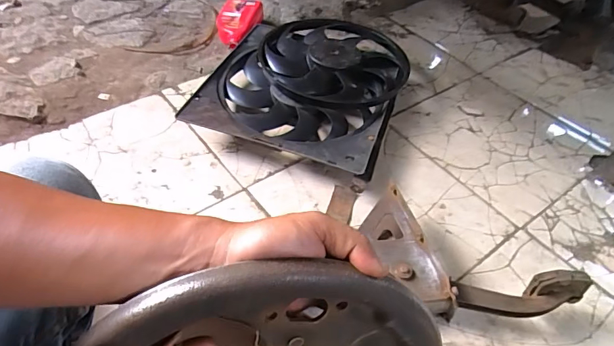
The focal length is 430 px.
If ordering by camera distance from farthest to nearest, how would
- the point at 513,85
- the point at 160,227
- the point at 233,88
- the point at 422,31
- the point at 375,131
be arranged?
the point at 422,31 > the point at 513,85 > the point at 233,88 > the point at 375,131 > the point at 160,227

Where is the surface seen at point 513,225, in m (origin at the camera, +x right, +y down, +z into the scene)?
(0.407, 0.103, 0.843)

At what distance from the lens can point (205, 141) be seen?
3.127ft

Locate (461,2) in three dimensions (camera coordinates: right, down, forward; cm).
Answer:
(48.3, -53.3, 134.1)

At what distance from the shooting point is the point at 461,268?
0.776 metres

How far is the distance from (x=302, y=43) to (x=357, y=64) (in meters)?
0.161

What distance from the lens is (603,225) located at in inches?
33.08

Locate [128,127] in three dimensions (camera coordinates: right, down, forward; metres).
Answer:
(-0.405, -0.102, 0.970)

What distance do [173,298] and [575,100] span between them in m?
1.155

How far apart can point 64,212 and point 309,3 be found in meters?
1.237

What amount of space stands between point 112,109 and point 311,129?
46.8cm

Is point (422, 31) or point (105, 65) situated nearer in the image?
point (105, 65)

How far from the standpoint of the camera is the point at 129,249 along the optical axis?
0.267 metres

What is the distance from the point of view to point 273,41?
1.092 m

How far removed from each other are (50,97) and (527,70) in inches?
47.46

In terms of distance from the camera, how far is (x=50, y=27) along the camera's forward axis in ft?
3.878

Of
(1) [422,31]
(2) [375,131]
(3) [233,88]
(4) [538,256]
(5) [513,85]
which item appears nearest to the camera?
(4) [538,256]

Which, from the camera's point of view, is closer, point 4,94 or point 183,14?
point 4,94

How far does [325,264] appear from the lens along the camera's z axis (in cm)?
27.7

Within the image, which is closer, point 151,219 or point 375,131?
point 151,219

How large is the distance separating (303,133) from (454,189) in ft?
1.184

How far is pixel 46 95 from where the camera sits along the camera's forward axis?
38.50 inches

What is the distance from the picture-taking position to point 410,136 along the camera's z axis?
1.005 metres
